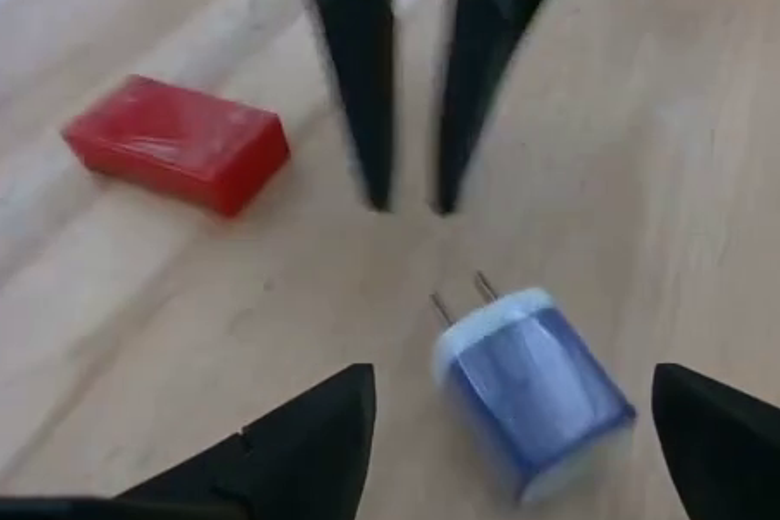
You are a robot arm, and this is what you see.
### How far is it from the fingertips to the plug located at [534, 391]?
around 0.4 centimetres

